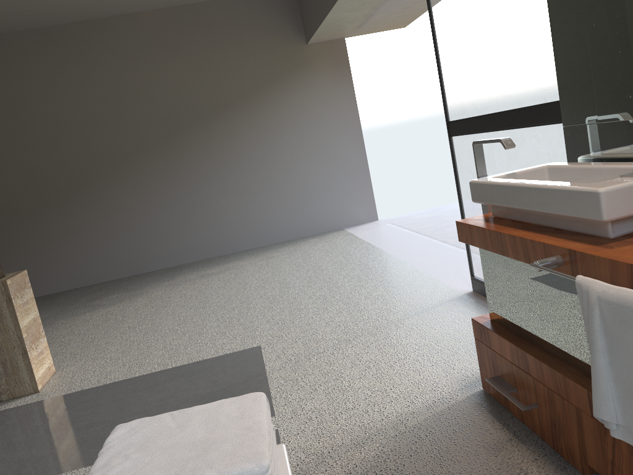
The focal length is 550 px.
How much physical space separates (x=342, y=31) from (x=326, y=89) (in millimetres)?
742

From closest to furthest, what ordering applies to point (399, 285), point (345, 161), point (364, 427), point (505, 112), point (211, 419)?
point (211, 419)
point (364, 427)
point (505, 112)
point (399, 285)
point (345, 161)

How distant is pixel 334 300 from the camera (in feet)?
12.8

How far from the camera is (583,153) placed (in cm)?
202

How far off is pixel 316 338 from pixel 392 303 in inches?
24.9

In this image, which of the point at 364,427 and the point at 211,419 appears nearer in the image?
the point at 211,419

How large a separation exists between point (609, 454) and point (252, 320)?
2.67m

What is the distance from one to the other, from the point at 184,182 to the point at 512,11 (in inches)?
160

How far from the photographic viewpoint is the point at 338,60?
22.3ft

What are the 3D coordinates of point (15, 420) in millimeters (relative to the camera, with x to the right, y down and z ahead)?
(-1594, 997, 2906)

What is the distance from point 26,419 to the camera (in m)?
2.89

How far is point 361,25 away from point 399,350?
450cm

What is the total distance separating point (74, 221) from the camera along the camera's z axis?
6506 millimetres

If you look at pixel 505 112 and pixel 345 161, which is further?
pixel 345 161

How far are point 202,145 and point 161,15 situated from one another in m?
1.56

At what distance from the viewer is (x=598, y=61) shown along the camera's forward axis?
181cm

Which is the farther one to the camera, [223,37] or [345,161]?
[345,161]

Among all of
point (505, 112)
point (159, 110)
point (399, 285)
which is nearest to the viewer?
point (505, 112)

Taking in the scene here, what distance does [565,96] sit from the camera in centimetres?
205

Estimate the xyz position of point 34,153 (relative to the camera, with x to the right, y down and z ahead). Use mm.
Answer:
(-3258, -913, 6342)

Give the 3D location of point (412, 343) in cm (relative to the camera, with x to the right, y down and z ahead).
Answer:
(50, 58, 286)

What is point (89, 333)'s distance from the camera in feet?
14.4

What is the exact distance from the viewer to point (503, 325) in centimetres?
204
